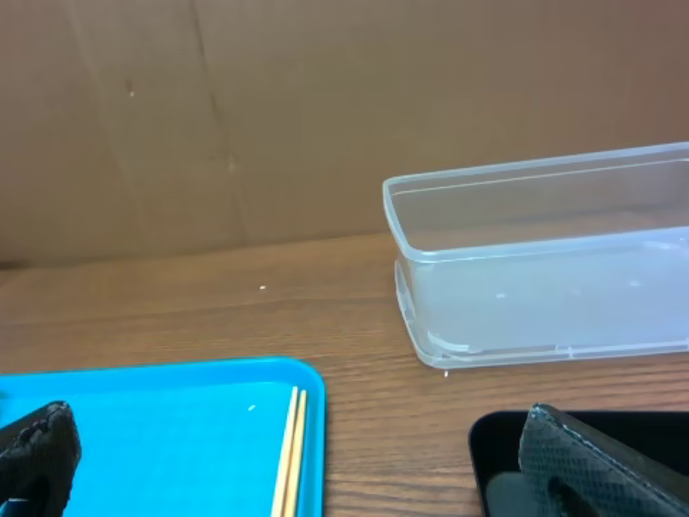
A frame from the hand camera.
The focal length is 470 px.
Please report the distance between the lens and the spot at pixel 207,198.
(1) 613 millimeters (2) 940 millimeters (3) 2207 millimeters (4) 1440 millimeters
1

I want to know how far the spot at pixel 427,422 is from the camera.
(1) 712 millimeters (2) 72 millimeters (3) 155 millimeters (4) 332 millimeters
4

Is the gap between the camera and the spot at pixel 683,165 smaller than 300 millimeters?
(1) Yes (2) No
2

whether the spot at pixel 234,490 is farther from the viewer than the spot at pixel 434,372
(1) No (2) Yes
1

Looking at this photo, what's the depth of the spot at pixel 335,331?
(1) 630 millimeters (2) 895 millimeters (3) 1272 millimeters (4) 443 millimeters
4

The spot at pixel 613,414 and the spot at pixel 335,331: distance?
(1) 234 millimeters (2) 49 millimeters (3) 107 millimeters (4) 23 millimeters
1

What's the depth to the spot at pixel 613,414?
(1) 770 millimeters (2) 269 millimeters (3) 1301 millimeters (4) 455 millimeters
2

